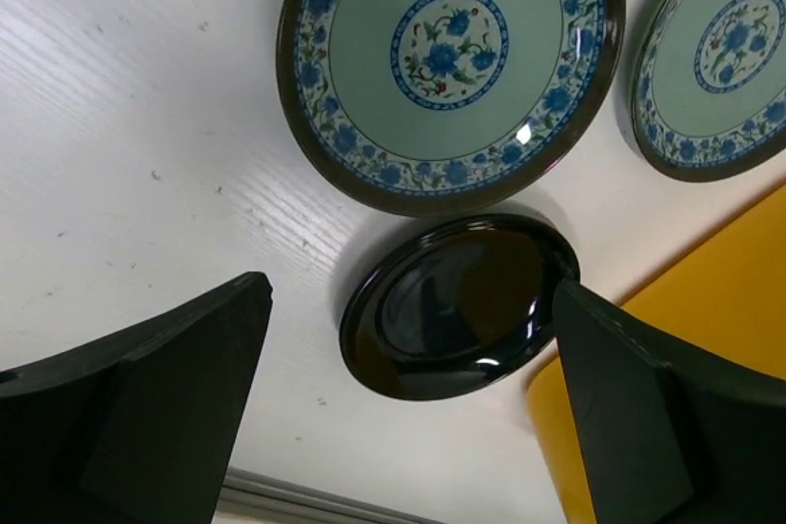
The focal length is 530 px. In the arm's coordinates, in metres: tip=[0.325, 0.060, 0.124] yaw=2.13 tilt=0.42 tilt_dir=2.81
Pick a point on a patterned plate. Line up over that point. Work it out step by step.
Patterned plate: pixel (452, 28)
Where the gripper would land: (339, 134)
Error right in the picture ≈ 0.053 m
Error up in the picture ≈ 0.039 m
Picture right, in the arm's axes = (cos(yaw), sin(yaw)) = (cos(2.13), sin(2.13)) = (-0.531, 0.848)
Picture up, in the arm's axes = (-sin(yaw), cos(yaw)) = (-0.848, -0.531)
Move = error right × picture right + error up × picture up = 0.053 × (-0.531, 0.848) + 0.039 × (-0.848, -0.531) = (-0.061, 0.024) m
New position = tip + move = (0.325, 0.060) + (-0.061, 0.024) = (0.264, 0.084) m
Length of the move = √((-0.061)² + 0.024²) = 0.066 m
Lined up before moving (within 0.02 m)? 0.066 ≥ 0.02, so no
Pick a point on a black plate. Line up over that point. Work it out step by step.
Black plate: pixel (452, 311)
Where the gripper would land: (339, 134)
Error right in the picture ≈ 0.057 m
Error up in the picture ≈ -0.126 m
Picture right, in the arm's axes = (cos(yaw), sin(yaw)) = (cos(2.13), sin(2.13)) = (-0.531, 0.848)
Picture up, in the arm's axes = (-sin(yaw), cos(yaw)) = (-0.848, -0.531)
Move = error right × picture right + error up × picture up = 0.057 × (-0.531, 0.848) + (-0.126) × (-0.848, -0.531) = (0.077, 0.115) m
New position = tip + move = (0.325, 0.060) + (0.077, 0.115) = (0.402, 0.175) m
Length of the move = √(0.077² + 0.115²) = 0.138 m
Lined up before moving (within 0.02 m)? 0.138 ≥ 0.02, so no
